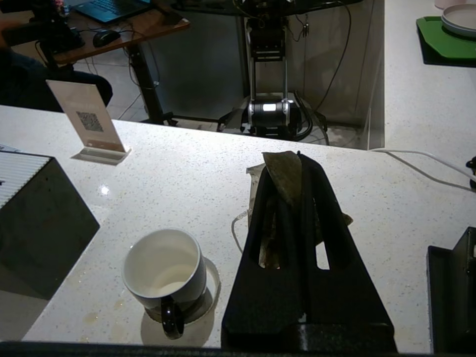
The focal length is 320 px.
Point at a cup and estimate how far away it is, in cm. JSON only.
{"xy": [164, 262], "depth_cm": 41.0}
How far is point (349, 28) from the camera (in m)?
1.48
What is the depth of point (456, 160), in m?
0.58
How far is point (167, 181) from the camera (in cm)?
59.2
